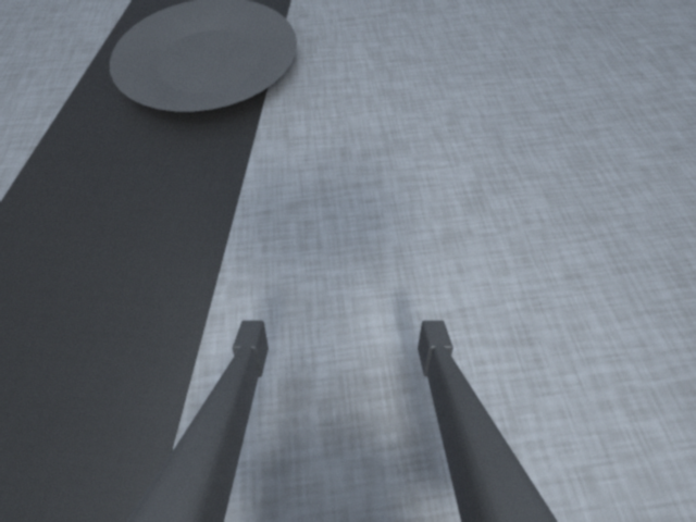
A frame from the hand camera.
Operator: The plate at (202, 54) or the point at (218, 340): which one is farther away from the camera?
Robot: the plate at (202, 54)
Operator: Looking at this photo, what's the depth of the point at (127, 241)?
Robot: 27.6 cm
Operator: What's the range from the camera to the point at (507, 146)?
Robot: 32.2 cm
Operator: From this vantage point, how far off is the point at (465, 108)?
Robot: 34.6 cm
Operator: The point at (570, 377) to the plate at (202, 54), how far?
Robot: 46.1 cm
